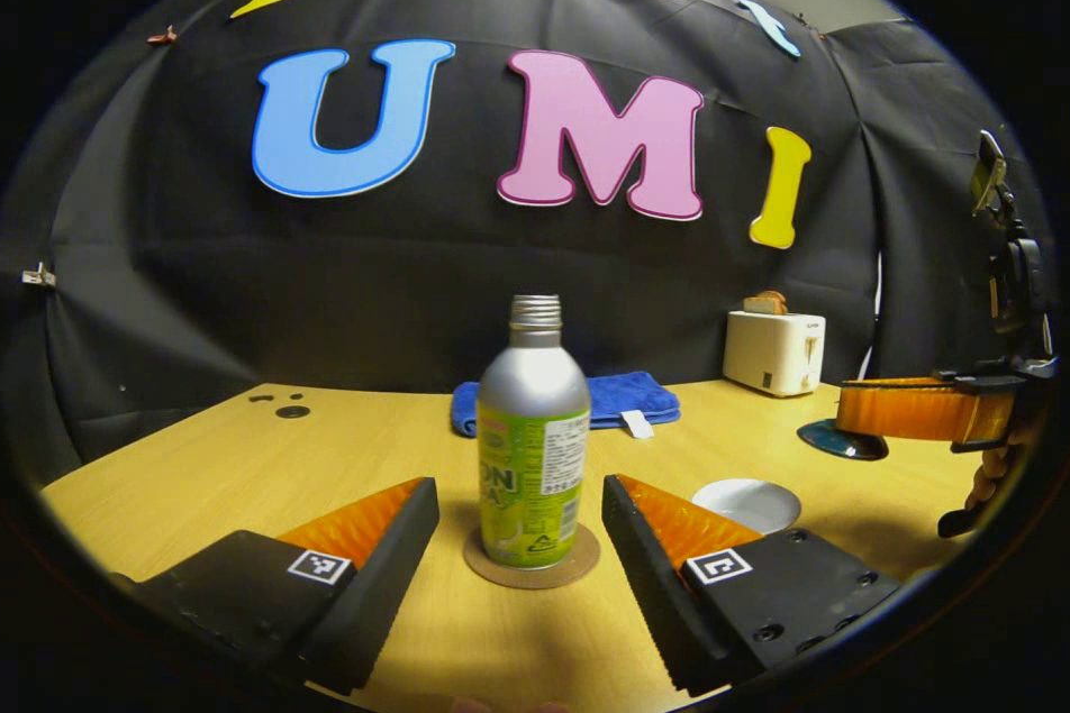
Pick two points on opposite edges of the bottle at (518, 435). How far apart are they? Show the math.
Physical size ≈ 6.1 cm
Edges: (475, 435), (588, 435)
Apparent size = 588 - 475 = 113 px
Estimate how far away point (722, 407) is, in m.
0.502
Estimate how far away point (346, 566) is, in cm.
6.6
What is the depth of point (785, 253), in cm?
57.3
